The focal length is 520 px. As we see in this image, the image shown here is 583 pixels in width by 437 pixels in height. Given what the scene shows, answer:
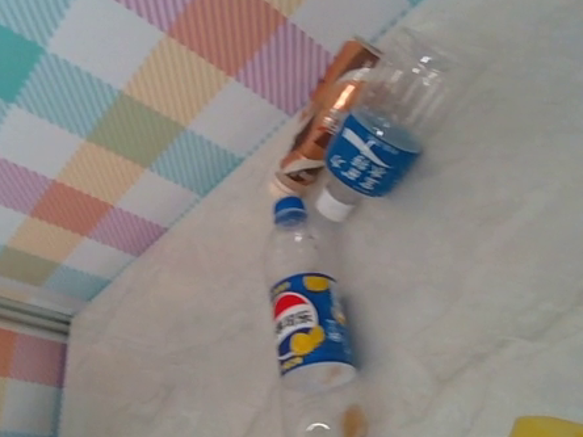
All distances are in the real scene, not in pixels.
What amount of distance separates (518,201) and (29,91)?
491 millimetres

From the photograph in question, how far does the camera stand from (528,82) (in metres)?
0.397

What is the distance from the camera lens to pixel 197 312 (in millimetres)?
596

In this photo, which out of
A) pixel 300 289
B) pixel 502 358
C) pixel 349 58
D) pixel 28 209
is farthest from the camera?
pixel 28 209

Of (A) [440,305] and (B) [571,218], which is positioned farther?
(A) [440,305]

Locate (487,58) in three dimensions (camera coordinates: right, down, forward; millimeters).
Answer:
(153, -126, 432)

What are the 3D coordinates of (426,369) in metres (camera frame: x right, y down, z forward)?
(0.093, 0.106, 0.365)

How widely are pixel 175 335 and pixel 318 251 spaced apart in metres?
0.270

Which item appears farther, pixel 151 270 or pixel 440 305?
pixel 151 270

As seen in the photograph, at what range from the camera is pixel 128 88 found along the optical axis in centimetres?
56.2

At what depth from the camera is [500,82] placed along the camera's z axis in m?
0.413

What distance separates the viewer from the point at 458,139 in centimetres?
42.1

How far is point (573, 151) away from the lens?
35.2 cm

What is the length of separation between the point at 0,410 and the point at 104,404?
23.3cm

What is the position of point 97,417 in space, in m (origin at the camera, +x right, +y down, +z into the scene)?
(-0.270, 0.279, 0.680)

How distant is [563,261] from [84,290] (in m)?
0.747

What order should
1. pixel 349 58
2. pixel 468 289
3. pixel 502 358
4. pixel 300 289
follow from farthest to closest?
pixel 349 58, pixel 300 289, pixel 468 289, pixel 502 358

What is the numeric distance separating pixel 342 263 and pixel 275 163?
6.94 inches

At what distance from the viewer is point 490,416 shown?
322mm

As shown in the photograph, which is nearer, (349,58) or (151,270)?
(349,58)

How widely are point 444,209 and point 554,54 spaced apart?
12.9 cm

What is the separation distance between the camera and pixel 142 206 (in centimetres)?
71.3

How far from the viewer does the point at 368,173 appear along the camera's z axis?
1.375ft
